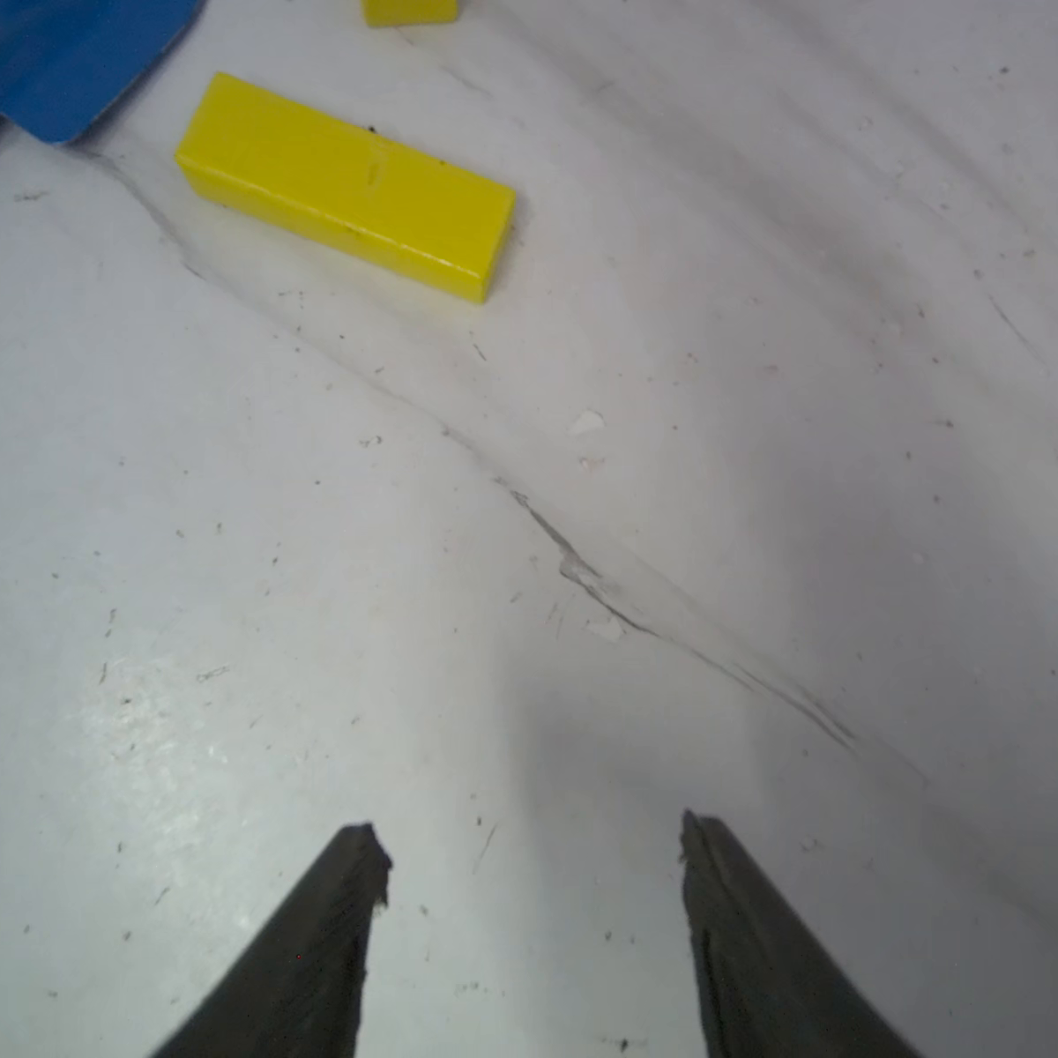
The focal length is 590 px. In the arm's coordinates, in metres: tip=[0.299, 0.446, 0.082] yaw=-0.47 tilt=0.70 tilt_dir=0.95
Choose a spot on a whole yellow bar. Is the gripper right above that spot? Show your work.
Whole yellow bar: at (346, 188)
Spot straight below the gripper: (500, 783)
Gap right in the picture ≈ -0.048 m
Gap up in the picture ≈ 0.152 m
Picture right, in the arm's axes = (cos(yaw), sin(yaw)) = (cos(-0.47), sin(-0.47)) = (0.892, -0.453)
Picture up, in the arm's axes = (-sin(yaw), cos(yaw)) = (0.453, 0.892)
Move = gap right × picture right + gap up × picture up = -0.048 × (0.892, -0.453) + 0.152 × (0.453, 0.892) = (0.026, 0.157) m
Target = tip + move = (0.299, 0.446) + (0.026, 0.157) = (0.325, 0.603) m
Length of the move = √(0.026² + 0.157²) = 0.159 m
Lined up (within 0.02 m)? 0.159 ≥ 0.02, so no
